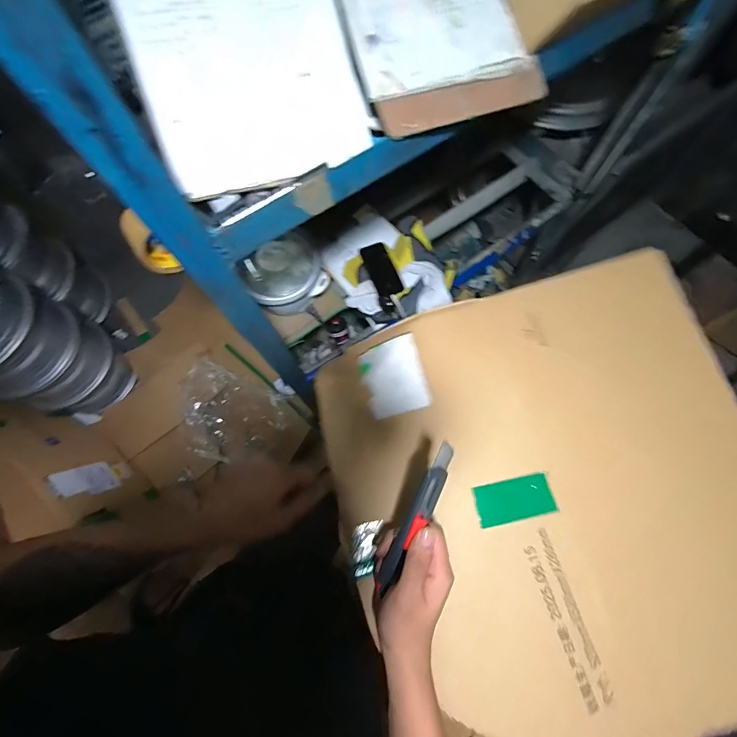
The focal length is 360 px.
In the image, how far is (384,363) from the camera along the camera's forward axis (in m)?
0.476

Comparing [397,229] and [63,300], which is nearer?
[397,229]

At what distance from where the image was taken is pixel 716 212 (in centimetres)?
189.1

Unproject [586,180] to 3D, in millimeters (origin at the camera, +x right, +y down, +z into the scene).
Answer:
(635, -547, 1044)

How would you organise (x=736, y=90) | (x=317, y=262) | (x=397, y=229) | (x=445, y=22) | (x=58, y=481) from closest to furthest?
(x=445, y=22) → (x=317, y=262) → (x=397, y=229) → (x=58, y=481) → (x=736, y=90)

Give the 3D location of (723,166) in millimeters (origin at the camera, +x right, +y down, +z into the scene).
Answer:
(1815, -1035, 1832)

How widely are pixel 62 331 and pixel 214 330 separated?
52.1 centimetres

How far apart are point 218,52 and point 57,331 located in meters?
1.336

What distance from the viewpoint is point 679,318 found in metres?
0.467

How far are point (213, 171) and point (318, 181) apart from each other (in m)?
0.129

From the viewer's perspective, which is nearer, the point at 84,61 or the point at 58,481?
the point at 84,61

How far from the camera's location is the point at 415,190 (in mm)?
1085

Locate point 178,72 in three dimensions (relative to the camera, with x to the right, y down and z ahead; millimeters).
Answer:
(-192, -299, 363)

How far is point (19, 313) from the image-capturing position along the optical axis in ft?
3.742

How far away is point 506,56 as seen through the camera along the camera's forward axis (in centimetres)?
44.4

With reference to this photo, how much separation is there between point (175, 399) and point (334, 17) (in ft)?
5.120

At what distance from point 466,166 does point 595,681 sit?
3.960ft

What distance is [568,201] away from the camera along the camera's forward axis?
3.512 feet

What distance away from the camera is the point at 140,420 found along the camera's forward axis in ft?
5.346

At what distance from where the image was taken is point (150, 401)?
5.365 ft

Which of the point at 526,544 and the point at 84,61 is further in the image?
the point at 526,544

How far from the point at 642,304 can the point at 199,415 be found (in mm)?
1503

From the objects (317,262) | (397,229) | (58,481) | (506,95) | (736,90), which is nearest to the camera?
(506,95)
